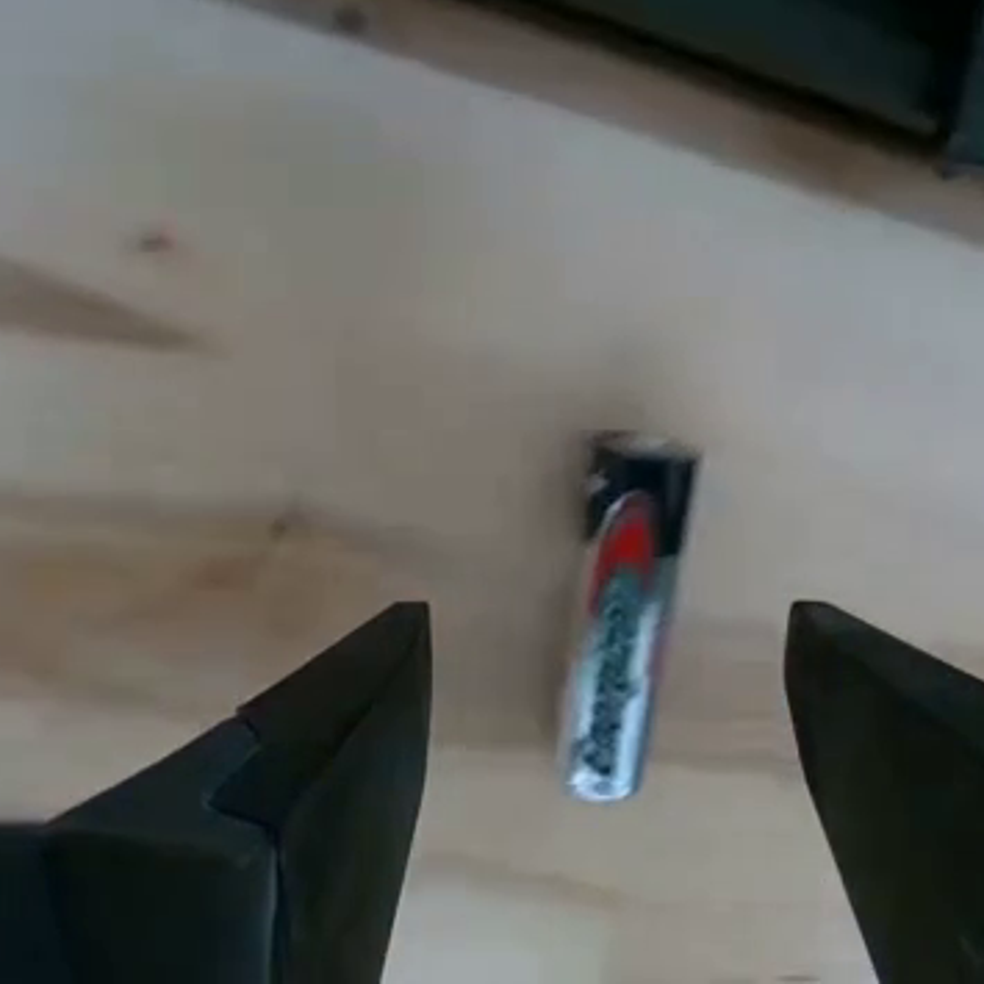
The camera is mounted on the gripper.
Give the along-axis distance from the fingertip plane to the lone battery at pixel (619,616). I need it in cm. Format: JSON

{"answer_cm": 1.1}

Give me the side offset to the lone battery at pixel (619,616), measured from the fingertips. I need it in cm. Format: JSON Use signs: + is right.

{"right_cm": 0.2}

